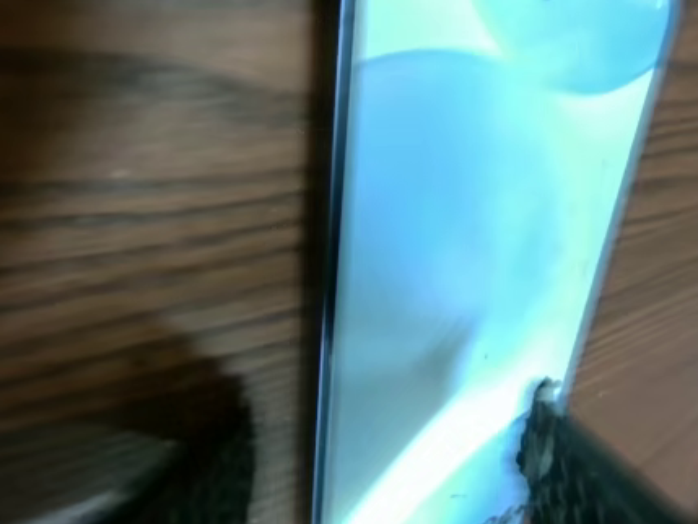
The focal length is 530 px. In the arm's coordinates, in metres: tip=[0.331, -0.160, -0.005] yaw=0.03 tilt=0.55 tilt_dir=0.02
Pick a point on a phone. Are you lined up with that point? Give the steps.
Phone: at (503, 43)
Going straight down, the gripper lands at: (346, 410)
Error right in the image ≈ 0.029 m
Error up in the image ≈ 0.064 m
Image right, in the arm's axes = (cos(yaw), sin(yaw)) = (cos(0.03), sin(0.03)) = (1.000, 0.030)
Image up, in the arm's axes = (-sin(yaw), cos(yaw)) = (-0.030, 1.000)
Move = error right * image right + error up * image up = 0.029 * (1.000, 0.030) + 0.064 * (-0.030, 1.000) = (0.027, 0.065) m
Target = tip + move = (0.331, -0.160) + (0.027, 0.065) = (0.358, -0.095) m
Length of the move = sqrt(0.027^2 + 0.065^2) = 0.070 m
Lined up (within 0.02 m)? 0.070 >= 0.02, so no
